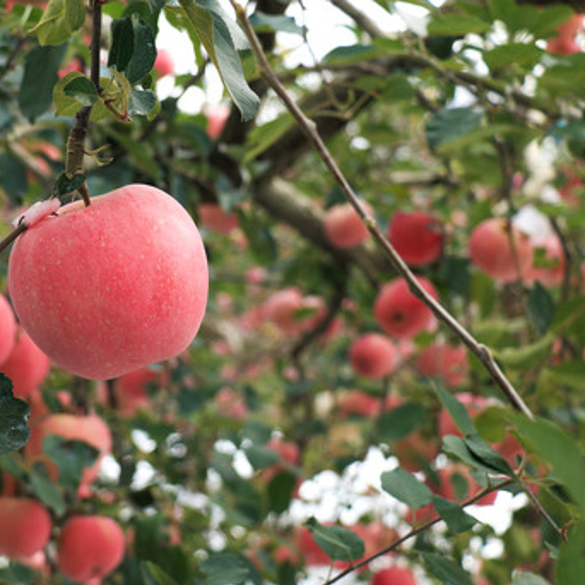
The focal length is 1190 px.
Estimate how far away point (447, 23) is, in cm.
71.2
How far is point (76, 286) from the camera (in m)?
0.540
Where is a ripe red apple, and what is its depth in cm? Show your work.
Pixel: (112, 283)
Opposite edges: (19, 319), (202, 245)
Span in pixels = √((202 − 19)² + (319 − 245)²) = 197 px
Physical span ≈ 9.1 cm
Distance from the camera = focal length × physical span ÷ span in pixels = 1190 × 9.1 ÷ 197 = 55.0 cm
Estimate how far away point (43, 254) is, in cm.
54.4
